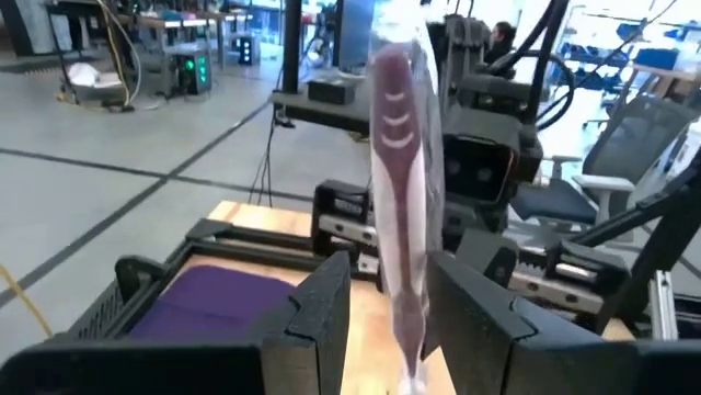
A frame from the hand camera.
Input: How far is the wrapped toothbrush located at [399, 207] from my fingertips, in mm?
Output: 23 mm
